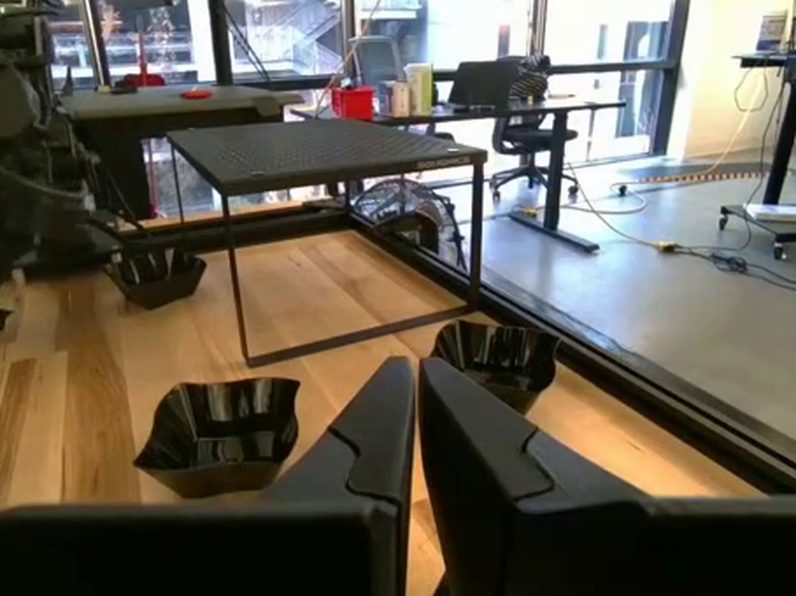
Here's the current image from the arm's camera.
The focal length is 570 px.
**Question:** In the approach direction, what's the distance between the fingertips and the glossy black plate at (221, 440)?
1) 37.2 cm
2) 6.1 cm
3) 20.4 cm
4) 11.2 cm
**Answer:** 3)

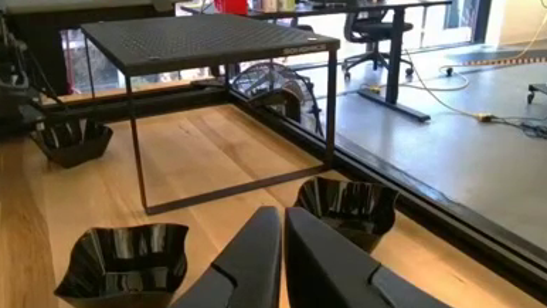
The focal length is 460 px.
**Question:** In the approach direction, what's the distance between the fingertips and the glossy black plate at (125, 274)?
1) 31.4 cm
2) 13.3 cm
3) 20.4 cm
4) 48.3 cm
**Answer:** 3)

